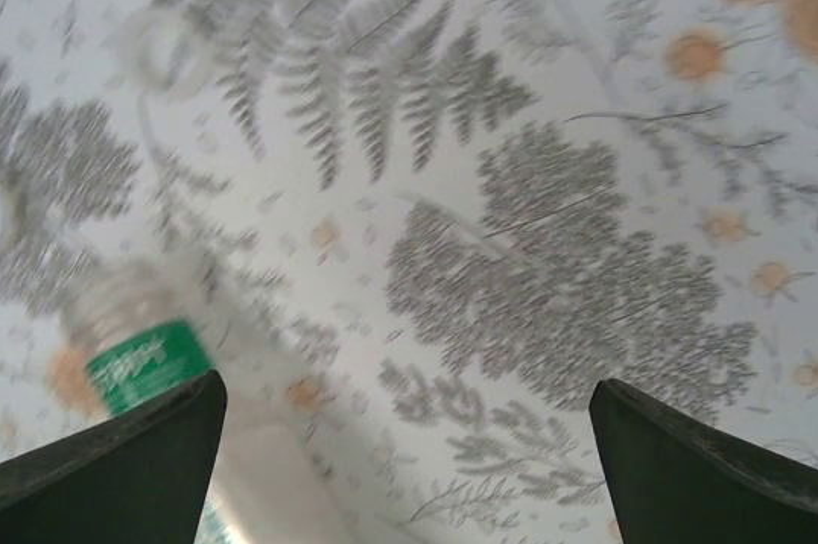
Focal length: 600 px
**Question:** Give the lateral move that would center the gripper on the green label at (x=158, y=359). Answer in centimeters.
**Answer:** left by 8.9 cm

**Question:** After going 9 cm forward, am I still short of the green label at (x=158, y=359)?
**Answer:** no

